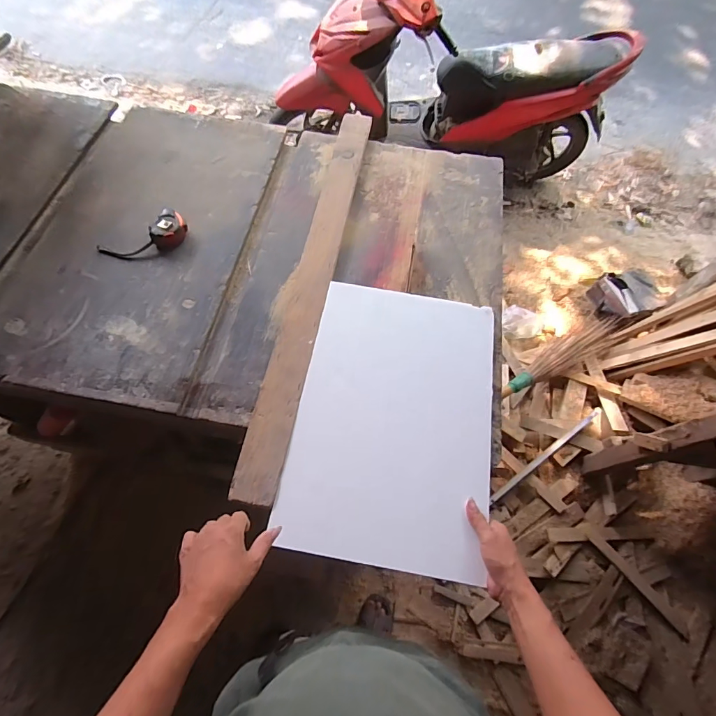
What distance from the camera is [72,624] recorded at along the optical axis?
1.296 metres

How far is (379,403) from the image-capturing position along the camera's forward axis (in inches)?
28.57

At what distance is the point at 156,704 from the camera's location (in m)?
0.376

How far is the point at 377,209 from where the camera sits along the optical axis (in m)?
0.955

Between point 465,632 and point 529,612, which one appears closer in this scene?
point 529,612

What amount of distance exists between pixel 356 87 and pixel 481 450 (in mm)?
1809

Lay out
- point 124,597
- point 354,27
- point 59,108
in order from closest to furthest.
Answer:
point 59,108 → point 124,597 → point 354,27

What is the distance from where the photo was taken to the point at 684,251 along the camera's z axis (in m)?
2.278

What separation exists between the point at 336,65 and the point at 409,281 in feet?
4.677

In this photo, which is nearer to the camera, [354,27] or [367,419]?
[367,419]

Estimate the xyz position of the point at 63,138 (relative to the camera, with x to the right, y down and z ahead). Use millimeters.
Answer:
(-746, -555, 1021)

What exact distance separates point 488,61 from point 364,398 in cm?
188.4

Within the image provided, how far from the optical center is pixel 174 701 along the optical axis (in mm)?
389

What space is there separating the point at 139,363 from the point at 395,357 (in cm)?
47.5

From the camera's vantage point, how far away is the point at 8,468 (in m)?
1.517

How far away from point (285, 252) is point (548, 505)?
1292mm

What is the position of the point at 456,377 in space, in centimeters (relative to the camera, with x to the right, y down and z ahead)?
(17.9, 3.5, 73.8)

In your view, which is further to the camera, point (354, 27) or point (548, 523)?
point (354, 27)

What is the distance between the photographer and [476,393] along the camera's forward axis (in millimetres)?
721

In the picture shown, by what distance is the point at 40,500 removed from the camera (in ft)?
4.860

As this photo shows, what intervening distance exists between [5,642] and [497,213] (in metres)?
1.975

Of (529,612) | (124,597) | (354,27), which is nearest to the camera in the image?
(529,612)

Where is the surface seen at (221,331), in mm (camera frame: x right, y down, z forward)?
(-273, -54, 806)
